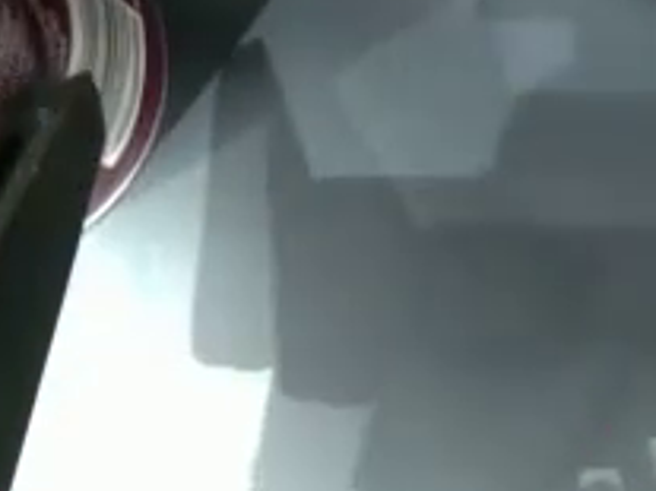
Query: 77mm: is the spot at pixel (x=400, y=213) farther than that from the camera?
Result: Yes.
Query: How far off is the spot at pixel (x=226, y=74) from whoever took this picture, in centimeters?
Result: 19.3cm.
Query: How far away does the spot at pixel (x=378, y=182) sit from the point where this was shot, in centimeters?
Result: 18.8cm.
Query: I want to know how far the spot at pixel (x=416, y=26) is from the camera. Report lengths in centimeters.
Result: 19.0cm.
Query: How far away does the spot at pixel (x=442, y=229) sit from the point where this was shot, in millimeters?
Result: 186mm.
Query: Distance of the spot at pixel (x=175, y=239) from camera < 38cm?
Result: Yes.
